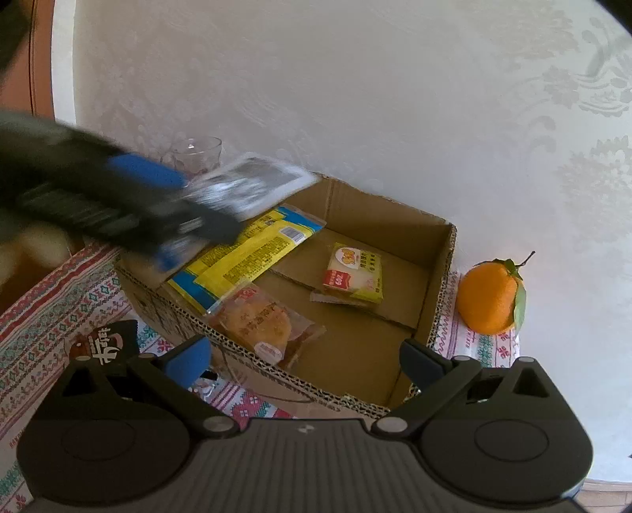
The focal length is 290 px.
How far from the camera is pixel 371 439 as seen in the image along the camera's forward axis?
0.052m

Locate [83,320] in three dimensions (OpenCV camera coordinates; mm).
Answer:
(-239, 54, 248)

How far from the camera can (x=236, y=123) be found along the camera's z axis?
1.303 feet

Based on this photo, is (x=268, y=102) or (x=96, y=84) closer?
(x=268, y=102)

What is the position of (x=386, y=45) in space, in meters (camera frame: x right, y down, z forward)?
(0.092, -0.253, 0.250)

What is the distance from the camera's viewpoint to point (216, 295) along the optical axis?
10.27 inches

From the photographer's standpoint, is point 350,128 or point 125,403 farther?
point 350,128

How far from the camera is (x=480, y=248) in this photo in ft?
1.081

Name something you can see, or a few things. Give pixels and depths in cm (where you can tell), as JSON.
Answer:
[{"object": "small yellow snack pack", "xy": [354, 272], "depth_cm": 28.5}, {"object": "dark snack packet", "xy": [107, 343], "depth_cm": 21.7}, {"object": "orange", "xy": [490, 300], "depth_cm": 26.2}, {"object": "patterned cloth", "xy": [47, 316]}, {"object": "box", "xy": [442, 253]}, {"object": "clear-wrapped pastry", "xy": [261, 320]}]

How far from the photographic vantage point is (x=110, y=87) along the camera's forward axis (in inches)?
18.51

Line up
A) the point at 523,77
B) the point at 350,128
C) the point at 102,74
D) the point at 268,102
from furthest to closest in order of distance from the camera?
the point at 102,74, the point at 268,102, the point at 350,128, the point at 523,77

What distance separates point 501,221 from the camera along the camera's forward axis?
0.977 ft

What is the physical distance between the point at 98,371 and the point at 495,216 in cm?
38.4

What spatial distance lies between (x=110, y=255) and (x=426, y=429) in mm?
400

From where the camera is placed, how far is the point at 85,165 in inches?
2.56

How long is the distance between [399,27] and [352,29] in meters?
0.056

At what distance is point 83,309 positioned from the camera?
258 millimetres

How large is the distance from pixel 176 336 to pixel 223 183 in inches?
5.00
